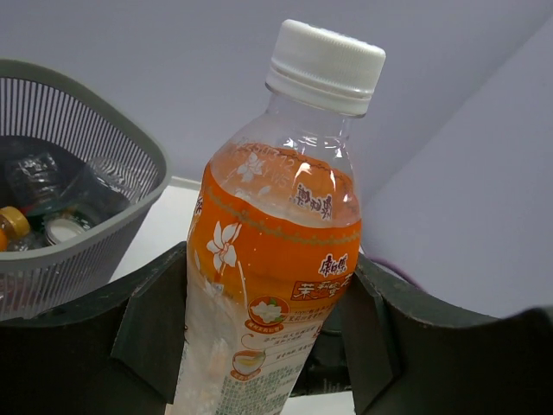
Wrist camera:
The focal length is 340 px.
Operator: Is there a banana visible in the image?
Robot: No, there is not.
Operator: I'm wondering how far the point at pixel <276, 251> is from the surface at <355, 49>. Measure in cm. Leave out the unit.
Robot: 5.8
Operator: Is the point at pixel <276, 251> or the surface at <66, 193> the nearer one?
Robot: point at pixel <276, 251>
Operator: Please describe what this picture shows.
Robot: A clear plastic bottle with an orange label and a white cap is held upright at a slight tilt between two black gripper fingers, with a grey slatted basket holding discarded-looking items to the left.
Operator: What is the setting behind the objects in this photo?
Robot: The background consists of plain, pale greyish walls above a white surface.
